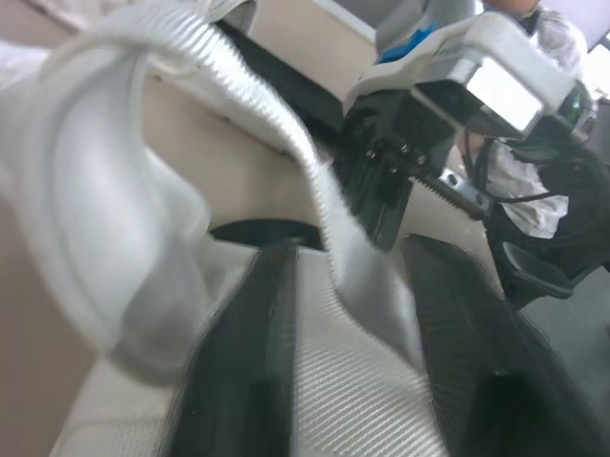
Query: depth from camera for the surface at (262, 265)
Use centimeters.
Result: 7.7cm
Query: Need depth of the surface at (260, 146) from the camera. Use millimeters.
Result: 290mm
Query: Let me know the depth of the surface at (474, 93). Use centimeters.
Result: 15.3cm
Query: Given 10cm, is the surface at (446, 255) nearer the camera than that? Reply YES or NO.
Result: YES
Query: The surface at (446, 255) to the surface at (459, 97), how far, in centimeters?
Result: 11.4cm
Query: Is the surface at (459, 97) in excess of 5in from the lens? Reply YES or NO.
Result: YES
